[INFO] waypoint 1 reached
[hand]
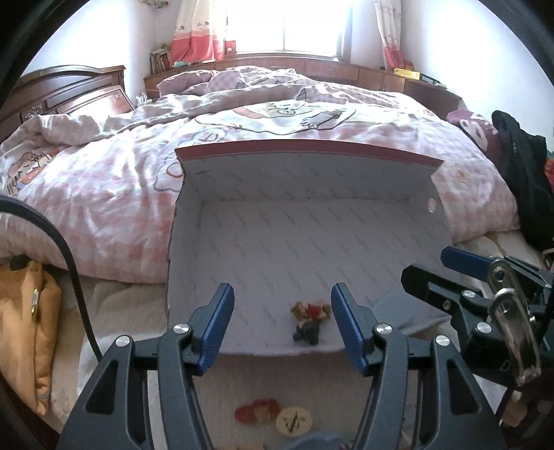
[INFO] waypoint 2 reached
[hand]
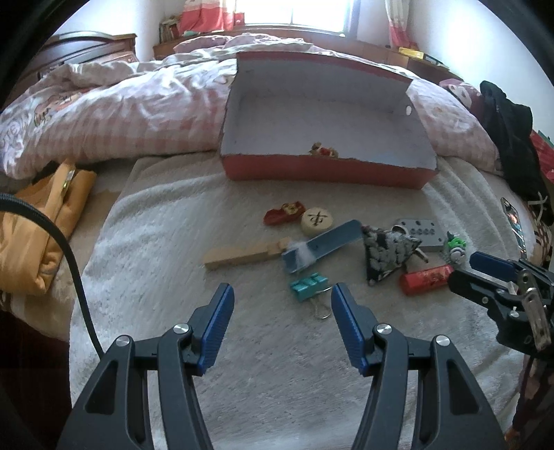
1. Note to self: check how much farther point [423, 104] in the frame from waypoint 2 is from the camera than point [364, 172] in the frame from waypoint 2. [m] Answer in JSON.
{"value_m": 0.087}
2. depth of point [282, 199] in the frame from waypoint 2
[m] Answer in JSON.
{"value_m": 0.232}
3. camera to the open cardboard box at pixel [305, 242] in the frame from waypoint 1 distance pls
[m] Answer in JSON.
{"value_m": 0.227}
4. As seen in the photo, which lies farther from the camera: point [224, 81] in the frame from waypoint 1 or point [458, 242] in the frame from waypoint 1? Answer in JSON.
{"value": "point [224, 81] in the frame from waypoint 1"}
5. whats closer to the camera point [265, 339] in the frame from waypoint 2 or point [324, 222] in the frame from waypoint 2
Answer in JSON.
{"value": "point [265, 339] in the frame from waypoint 2"}
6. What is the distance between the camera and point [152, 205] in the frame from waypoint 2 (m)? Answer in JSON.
{"value_m": 0.222}
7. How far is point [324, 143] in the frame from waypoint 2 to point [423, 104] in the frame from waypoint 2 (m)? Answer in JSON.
{"value_m": 0.293}
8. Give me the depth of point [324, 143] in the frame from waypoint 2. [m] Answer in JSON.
{"value_m": 0.274}
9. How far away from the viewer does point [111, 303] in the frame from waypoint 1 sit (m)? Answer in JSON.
{"value_m": 0.198}
